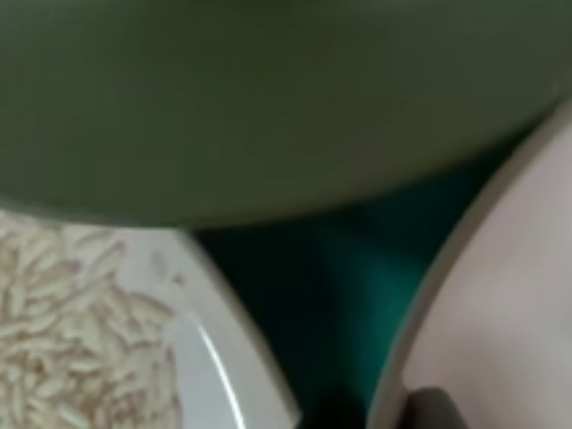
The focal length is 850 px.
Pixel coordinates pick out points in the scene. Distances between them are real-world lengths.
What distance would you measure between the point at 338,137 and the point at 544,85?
21mm

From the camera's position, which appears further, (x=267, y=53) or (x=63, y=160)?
(x=267, y=53)

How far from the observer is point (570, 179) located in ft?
0.362

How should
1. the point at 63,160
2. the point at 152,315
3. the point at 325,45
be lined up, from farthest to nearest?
the point at 152,315 → the point at 325,45 → the point at 63,160

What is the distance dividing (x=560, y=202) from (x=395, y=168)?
0.159 ft

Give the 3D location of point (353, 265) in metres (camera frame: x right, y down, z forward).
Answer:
(0.010, 0.007, 0.125)

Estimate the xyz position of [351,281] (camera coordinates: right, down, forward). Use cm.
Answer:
(1.0, 0.9, 12.5)

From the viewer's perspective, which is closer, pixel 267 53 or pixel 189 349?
pixel 267 53

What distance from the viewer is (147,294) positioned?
0.124 metres

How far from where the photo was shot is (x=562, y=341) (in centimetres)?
11.7

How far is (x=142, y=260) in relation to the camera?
123mm

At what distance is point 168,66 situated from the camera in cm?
10.2

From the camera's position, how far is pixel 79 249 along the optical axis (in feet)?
0.405

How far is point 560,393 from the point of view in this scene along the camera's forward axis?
4.67 inches

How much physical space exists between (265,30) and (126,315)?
45 millimetres

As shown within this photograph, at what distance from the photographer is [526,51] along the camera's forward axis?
77 millimetres

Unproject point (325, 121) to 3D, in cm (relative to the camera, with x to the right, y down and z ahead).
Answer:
(0.4, -0.9, 8.5)

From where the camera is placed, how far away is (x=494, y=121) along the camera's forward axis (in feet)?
0.229

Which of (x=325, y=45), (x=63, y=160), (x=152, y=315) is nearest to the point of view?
(x=63, y=160)

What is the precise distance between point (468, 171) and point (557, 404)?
0.035 m

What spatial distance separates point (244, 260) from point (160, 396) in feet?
0.074

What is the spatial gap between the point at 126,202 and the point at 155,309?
51mm
